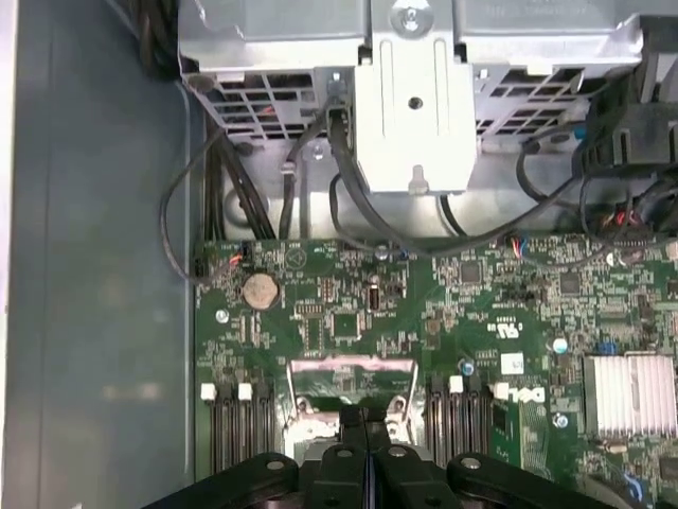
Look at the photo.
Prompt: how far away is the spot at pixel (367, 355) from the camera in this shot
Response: About 9.6 inches

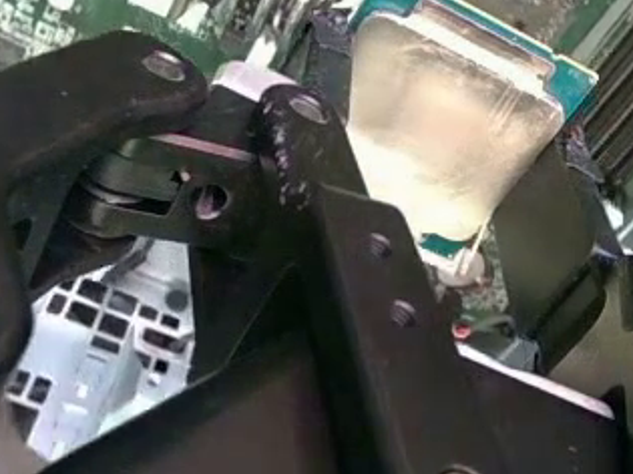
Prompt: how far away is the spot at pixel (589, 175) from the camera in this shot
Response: About 5.5 inches

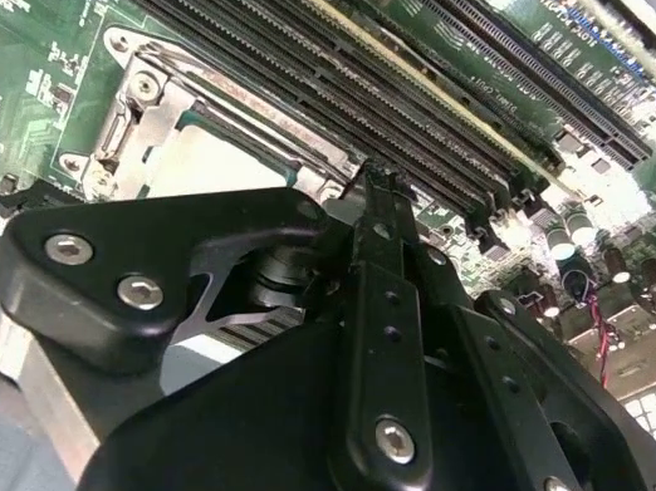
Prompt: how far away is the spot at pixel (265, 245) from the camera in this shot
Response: About 4.0 inches

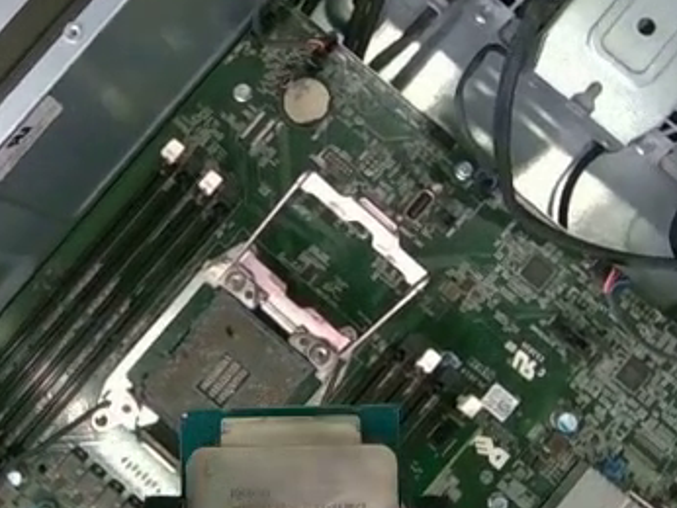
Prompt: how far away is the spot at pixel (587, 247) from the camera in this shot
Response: About 13.2 inches

